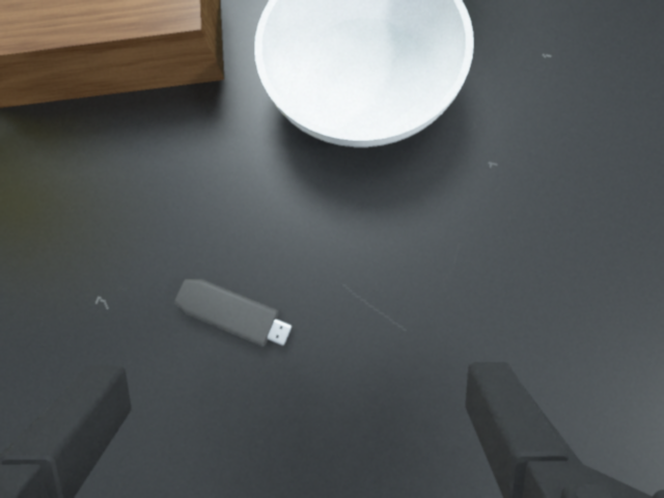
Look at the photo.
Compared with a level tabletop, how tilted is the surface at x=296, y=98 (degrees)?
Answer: 40
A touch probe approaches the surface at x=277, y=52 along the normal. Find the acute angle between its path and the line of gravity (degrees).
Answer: 55
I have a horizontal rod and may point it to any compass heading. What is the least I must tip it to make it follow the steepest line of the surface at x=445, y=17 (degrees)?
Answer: 67
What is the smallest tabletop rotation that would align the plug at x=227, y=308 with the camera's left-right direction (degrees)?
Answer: 22
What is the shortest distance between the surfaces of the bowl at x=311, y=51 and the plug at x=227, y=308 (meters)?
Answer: 0.067
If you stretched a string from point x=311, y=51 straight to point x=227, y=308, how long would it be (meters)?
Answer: 0.115
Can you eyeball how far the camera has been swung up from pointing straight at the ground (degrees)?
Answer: 14
